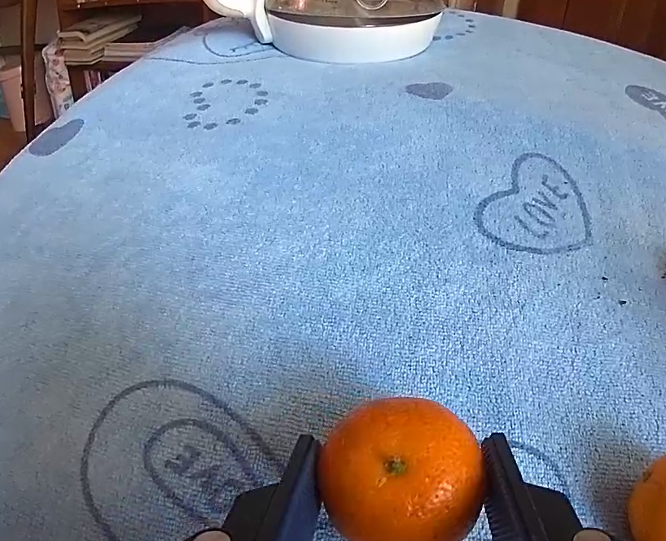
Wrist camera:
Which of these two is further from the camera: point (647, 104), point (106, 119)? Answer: point (647, 104)
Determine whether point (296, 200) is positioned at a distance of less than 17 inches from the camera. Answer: yes
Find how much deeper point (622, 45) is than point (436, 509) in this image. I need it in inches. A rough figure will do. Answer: ~40 inches
